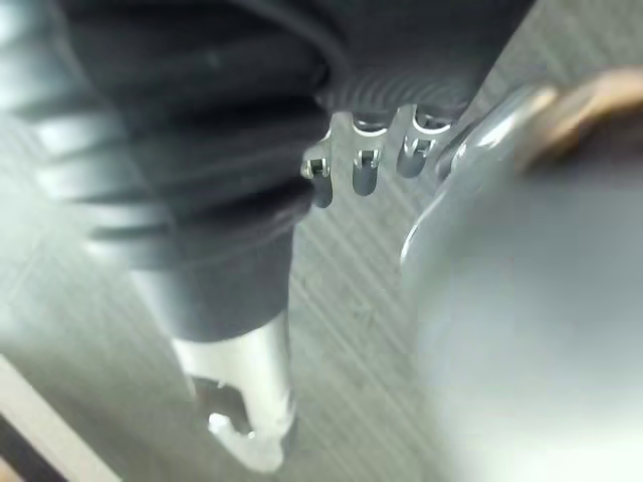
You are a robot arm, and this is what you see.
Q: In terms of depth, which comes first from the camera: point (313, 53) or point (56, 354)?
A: point (313, 53)
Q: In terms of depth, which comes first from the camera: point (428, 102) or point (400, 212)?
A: point (428, 102)
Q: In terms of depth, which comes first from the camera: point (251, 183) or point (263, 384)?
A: point (251, 183)
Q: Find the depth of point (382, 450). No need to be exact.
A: 82 cm
